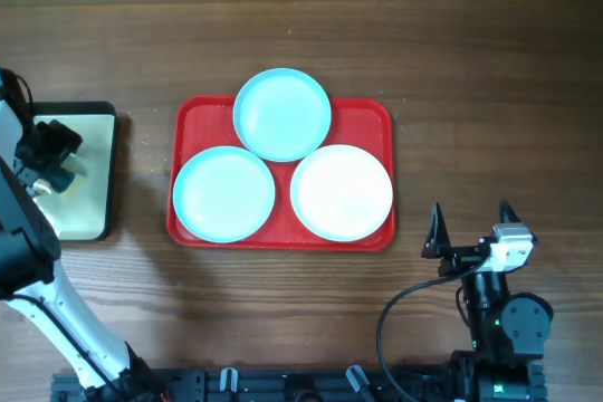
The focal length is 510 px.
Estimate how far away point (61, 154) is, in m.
0.858
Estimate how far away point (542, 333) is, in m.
0.582
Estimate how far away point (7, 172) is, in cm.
51.7
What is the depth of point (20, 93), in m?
0.783
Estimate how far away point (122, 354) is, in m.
0.678
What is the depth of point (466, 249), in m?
0.684
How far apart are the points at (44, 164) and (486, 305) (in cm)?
70.7
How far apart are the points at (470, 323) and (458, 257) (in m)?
0.090
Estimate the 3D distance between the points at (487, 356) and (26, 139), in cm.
70.1
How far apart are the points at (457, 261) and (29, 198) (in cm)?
53.0
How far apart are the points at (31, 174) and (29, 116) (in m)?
0.151
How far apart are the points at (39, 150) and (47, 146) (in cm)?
1.6
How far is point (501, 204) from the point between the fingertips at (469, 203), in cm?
4.8
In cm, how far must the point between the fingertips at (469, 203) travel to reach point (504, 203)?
4.8
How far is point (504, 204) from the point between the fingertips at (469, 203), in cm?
4.8
